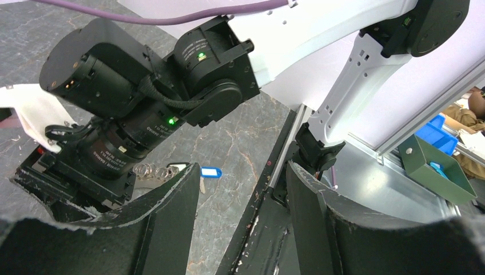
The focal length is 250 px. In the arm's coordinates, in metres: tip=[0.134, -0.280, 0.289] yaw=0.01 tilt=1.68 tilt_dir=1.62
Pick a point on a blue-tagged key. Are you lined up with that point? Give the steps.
Blue-tagged key: at (209, 172)
Where the gripper would land if lowered straight down: below the image
Offset right in the image ~ 0.034 m
Offset up in the image ~ 0.207 m
Image right, in the arm's axes = (cos(yaw), sin(yaw)) = (cos(0.01), sin(0.01)) = (1.000, 0.010)
Image up, in the arm's axes = (-sin(yaw), cos(yaw)) = (-0.010, 1.000)
Move = offset right * image right + offset up * image up = 0.034 * (1.000, 0.010) + 0.207 * (-0.010, 1.000) = (0.032, 0.207) m
Target = tip + move = (0.134, -0.280) + (0.032, 0.207) = (0.166, -0.073) m
Distance to move = sqrt(0.032**2 + 0.207**2) = 0.209 m
Lined up (within 0.02 m)? 0.209 >= 0.02, so no
